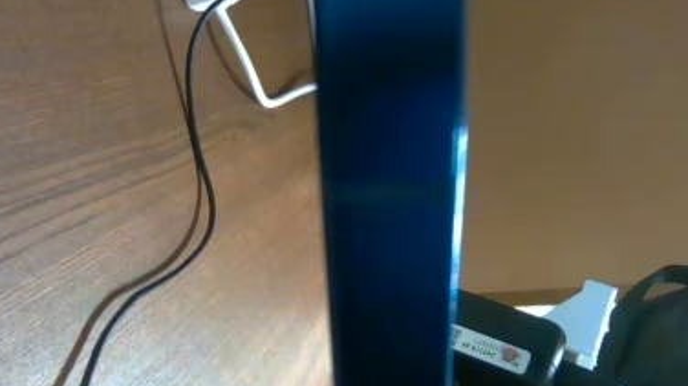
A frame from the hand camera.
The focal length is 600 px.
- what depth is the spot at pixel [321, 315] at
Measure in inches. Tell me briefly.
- Somewhere near 25.9 in.
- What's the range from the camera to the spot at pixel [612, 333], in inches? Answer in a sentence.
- I'd estimate 10.2 in.
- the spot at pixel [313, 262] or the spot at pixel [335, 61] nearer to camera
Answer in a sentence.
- That would be the spot at pixel [335, 61].
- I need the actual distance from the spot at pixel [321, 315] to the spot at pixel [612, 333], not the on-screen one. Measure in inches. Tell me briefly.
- Best guess: 17.0 in.
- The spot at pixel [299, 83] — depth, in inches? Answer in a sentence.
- It's about 27.0 in away.
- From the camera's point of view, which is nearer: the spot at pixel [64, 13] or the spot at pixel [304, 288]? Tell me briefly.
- Closer: the spot at pixel [64, 13]
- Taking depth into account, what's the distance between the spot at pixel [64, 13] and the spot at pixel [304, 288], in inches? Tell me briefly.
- roughly 13.8 in
